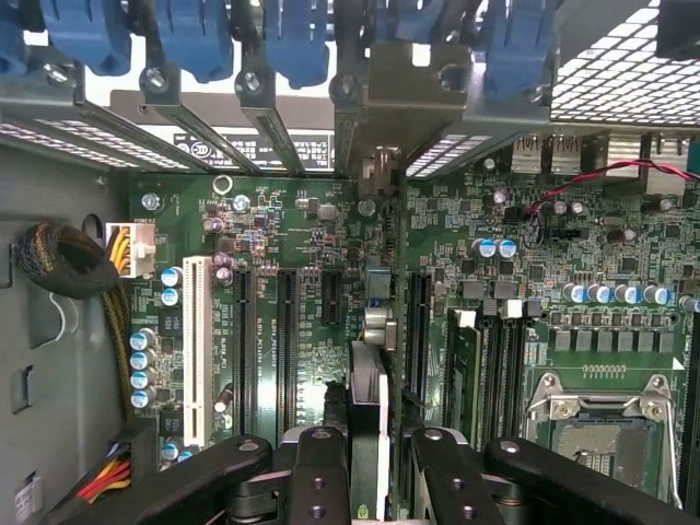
Taking depth into account, the thin green gpu card @ [370, 421] and the spot at [293, 15] are 4.0 in apart.
The camera sees the blue slot clips @ [294, 38] at a depth of 3.1 in.
The distance separating the spot at [276, 368] and the blue slot clips @ [294, 38] is roughly 6.2 in.
Looking through the camera, the spot at [276, 368] is about 8.1 in away.
The thin green gpu card @ [370, 421] is at a depth of 4.8 in.
Looking at the spot at [593, 240] and the spot at [293, 15], the camera sits closer to the spot at [293, 15].
